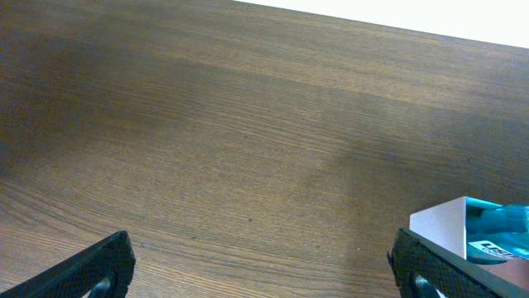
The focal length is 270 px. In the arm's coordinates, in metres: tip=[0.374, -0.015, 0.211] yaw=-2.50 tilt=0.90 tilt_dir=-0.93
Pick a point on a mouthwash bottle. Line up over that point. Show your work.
Mouthwash bottle: at (498, 224)
Where the gripper would land: (263, 265)
Offset right in the image ~ 0.182 m
Offset up in the image ~ 0.026 m
Image right, in the arm's axes = (cos(yaw), sin(yaw)) = (cos(-2.50), sin(-2.50)) = (-0.801, -0.598)
Image up, in the arm's axes = (-sin(yaw), cos(yaw)) = (0.598, -0.801)
Move = offset right * image right + offset up * image up = 0.182 * (-0.801, -0.598) + 0.026 * (0.598, -0.801) = (-0.130, -0.130) m
New position = tip + move = (0.374, -0.015) + (-0.130, -0.130) = (0.244, -0.145) m
Length of the move = sqrt((-0.130)**2 + (-0.130)**2) = 0.184 m
Lined up before the move (within 0.02 m)? 0.184 >= 0.02, so no
